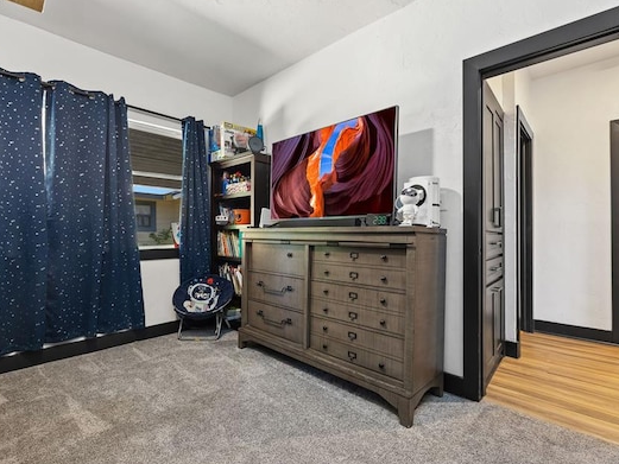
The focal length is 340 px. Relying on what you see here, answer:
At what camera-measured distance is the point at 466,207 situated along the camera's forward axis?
205 cm

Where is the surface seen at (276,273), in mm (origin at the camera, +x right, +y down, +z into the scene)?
(-253, 320, 2570)

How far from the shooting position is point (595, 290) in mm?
3041

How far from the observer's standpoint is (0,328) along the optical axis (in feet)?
7.64

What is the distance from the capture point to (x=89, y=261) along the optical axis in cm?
275

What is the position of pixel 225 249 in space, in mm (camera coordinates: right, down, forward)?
(-894, 191, 3575)

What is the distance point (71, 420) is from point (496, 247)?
286cm

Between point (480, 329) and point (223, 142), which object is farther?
point (223, 142)

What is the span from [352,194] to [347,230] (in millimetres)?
359

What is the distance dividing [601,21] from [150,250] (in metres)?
3.49

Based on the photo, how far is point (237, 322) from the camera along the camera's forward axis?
3494 millimetres

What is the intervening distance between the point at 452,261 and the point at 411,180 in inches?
22.6

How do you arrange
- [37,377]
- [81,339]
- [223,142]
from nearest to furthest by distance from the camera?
1. [37,377]
2. [81,339]
3. [223,142]

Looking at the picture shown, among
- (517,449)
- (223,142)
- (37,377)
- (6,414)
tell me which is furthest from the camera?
(223,142)

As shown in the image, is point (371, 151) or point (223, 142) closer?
point (371, 151)

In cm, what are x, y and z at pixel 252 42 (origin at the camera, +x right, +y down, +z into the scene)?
(-47, -157, 282)

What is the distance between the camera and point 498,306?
250cm

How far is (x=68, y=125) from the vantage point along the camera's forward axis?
8.75ft

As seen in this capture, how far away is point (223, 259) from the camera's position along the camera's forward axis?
3652 mm

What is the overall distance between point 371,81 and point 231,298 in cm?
227

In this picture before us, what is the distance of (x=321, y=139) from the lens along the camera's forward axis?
8.22ft

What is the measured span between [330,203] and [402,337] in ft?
3.47

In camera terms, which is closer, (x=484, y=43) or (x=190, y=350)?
(x=484, y=43)
